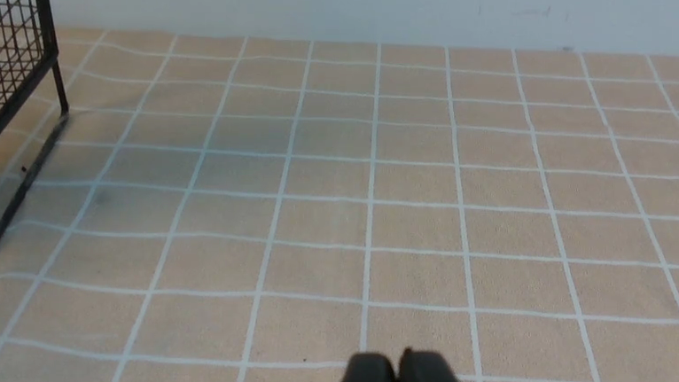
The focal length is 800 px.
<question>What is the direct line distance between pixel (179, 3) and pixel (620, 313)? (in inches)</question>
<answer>Approximately 15.2 in.</answer>
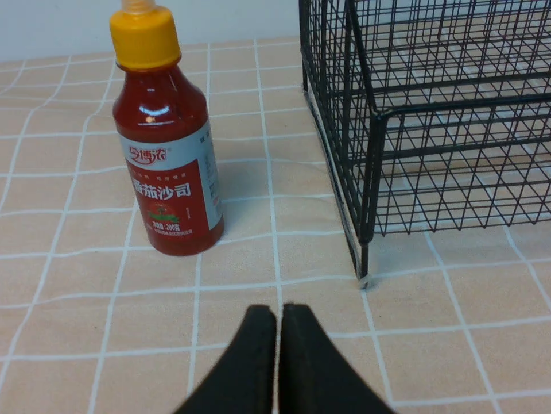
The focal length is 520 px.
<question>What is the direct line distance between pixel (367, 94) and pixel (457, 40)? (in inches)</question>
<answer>Approximately 13.2 in.</answer>
